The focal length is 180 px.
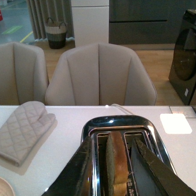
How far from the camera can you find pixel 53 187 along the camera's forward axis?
63 millimetres

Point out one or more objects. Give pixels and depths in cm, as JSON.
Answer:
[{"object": "bread", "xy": [116, 165], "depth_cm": 24.6}]

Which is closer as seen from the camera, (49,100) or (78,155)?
(78,155)

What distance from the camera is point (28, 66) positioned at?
881mm

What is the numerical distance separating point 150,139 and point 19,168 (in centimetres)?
37.8

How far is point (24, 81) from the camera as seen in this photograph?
913 millimetres

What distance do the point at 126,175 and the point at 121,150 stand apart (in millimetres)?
34

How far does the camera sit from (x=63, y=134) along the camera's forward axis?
60.0 cm

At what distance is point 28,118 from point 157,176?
615mm

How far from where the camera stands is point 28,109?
0.659m

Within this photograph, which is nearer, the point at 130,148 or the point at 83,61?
the point at 130,148

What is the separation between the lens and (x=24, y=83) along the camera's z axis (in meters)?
0.916

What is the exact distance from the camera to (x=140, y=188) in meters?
0.086

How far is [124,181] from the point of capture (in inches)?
9.57

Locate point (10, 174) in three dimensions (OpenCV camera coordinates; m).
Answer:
(-0.240, 0.211, 0.477)

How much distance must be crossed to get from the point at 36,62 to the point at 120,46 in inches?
16.06

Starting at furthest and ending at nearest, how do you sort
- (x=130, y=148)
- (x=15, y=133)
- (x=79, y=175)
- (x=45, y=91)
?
(x=45, y=91)
(x=15, y=133)
(x=130, y=148)
(x=79, y=175)

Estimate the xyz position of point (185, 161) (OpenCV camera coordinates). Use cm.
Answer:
(25.4, 18.5, 51.1)
